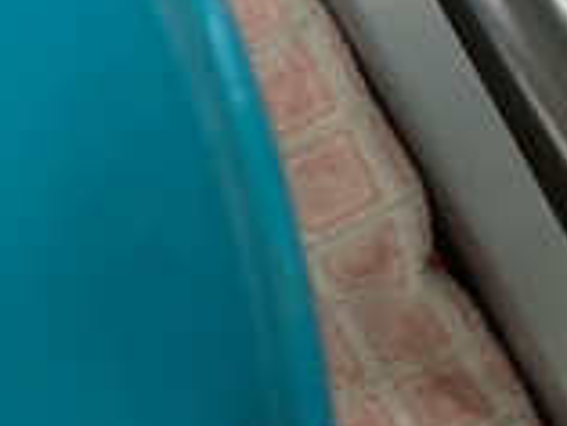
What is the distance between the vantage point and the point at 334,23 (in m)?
0.230

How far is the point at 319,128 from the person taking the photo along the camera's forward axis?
231 millimetres

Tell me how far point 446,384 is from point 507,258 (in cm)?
4.4

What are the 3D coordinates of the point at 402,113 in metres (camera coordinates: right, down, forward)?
(0.024, -0.020, 0.224)

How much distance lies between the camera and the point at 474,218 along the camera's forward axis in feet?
0.726

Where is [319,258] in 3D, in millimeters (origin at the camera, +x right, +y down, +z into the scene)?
(8, 10, 240)

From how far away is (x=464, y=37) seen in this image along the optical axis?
8.47 inches

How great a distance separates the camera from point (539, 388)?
24.9 centimetres

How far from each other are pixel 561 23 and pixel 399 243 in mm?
101

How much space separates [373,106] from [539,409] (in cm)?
8.4

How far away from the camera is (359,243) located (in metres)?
0.237

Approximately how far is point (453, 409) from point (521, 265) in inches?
1.82

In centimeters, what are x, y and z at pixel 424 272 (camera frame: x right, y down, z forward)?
(3.0, 1.3, 24.0)

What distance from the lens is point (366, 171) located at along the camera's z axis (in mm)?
231

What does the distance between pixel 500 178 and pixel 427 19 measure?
0.034 m

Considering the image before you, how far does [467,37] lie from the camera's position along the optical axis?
21.5 cm

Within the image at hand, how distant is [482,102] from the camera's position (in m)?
0.215

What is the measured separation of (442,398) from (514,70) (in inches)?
3.16
